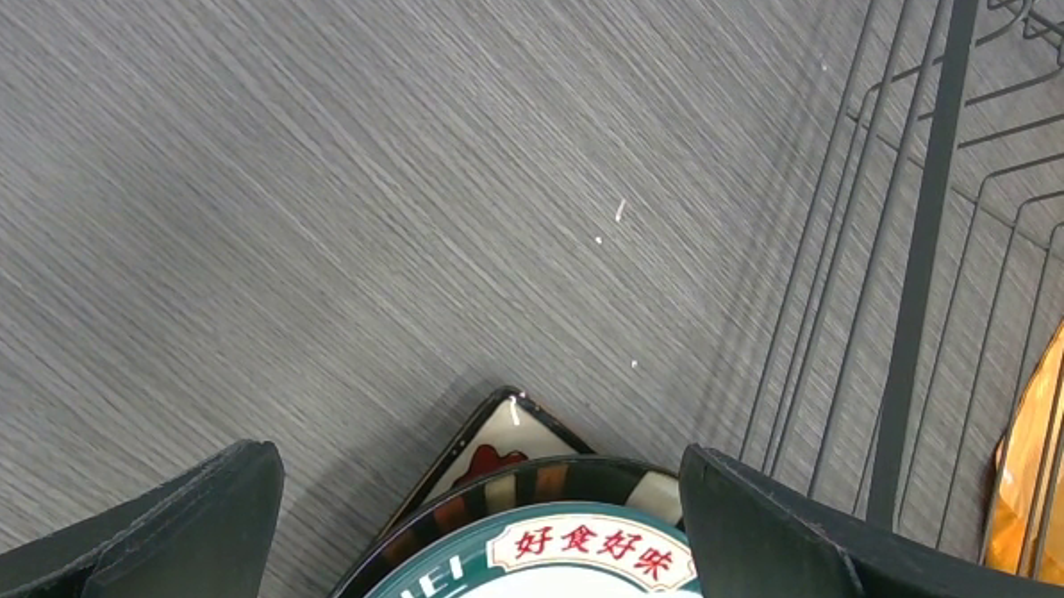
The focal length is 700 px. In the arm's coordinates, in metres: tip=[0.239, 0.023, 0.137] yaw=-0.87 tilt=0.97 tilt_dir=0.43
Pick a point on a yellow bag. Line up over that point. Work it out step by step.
Yellow bag: at (1018, 468)
Going straight down, the gripper lands at: (362, 435)
Error right in the image ≈ 0.366 m
Error up in the image ≈ -0.026 m
Image right, in the arm's axes = (cos(yaw), sin(yaw)) = (cos(-0.87), sin(-0.87)) = (0.645, -0.764)
Image up, in the arm's axes = (-sin(yaw), cos(yaw)) = (0.764, 0.645)
Move = error right × image right + error up × image up = 0.366 × (0.645, -0.764) + (-0.026) × (0.764, 0.645) = (0.216, -0.296) m
Goal = tip + move = (0.239, 0.023) + (0.216, -0.296) = (0.455, -0.273) m
Distance to move = √(0.216² + (-0.296)²) = 0.366 m
Lined up to begin with (within 0.02 m)? 0.366 ≥ 0.02, so no
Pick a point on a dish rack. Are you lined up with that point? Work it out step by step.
Dish rack: at (954, 254)
Going straight down, the gripper lands at: (362, 435)
Error right in the image ≈ 0.324 m
Error up in the image ≈ 0.092 m
Image right, in the arm's axes = (cos(yaw), sin(yaw)) = (cos(-0.87), sin(-0.87)) = (0.645, -0.764)
Image up, in the arm's axes = (-sin(yaw), cos(yaw)) = (0.764, 0.645)
Move = error right × image right + error up × image up = 0.324 × (0.645, -0.764) + 0.092 × (0.764, 0.645) = (0.279, -0.188) m
Goal = tip + move = (0.239, 0.023) + (0.279, -0.188) = (0.518, -0.165) m
Distance to move = √(0.279² + (-0.188)²) = 0.336 m
Lined up (within 0.02 m)? 0.336 ≥ 0.02, so no
